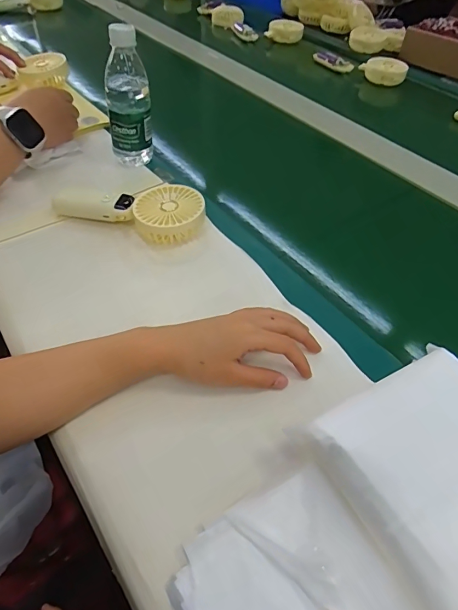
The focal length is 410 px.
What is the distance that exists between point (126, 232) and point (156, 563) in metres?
0.360

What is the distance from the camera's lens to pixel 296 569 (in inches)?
10.41

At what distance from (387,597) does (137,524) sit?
0.598 feet

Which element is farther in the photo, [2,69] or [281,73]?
[281,73]

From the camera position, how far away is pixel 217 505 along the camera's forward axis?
0.322m

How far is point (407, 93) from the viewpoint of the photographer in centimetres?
90.6

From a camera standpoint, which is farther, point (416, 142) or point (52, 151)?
point (416, 142)

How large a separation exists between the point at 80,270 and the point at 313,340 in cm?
28.9

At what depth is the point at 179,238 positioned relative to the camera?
510 millimetres

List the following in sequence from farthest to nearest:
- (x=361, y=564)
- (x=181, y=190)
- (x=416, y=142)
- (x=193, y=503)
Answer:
1. (x=416, y=142)
2. (x=181, y=190)
3. (x=193, y=503)
4. (x=361, y=564)

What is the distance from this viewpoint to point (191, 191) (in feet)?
1.717

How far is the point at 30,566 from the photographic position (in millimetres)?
554

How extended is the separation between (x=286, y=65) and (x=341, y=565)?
3.866 feet

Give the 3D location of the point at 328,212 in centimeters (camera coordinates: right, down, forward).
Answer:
(18.2, -16.9, 74.8)

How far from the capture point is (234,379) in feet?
1.202

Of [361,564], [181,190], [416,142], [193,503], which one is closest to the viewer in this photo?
[361,564]

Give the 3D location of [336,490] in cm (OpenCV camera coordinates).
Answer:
(7.3, 12.5, 27.7)

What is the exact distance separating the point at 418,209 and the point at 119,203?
0.405 meters

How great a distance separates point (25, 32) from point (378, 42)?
0.945m

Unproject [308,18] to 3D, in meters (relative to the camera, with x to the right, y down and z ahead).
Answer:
(0.227, -0.821, 1.177)

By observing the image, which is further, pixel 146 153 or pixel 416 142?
pixel 416 142

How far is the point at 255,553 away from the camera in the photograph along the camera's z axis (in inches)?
10.94

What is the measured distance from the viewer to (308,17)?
3.875 ft
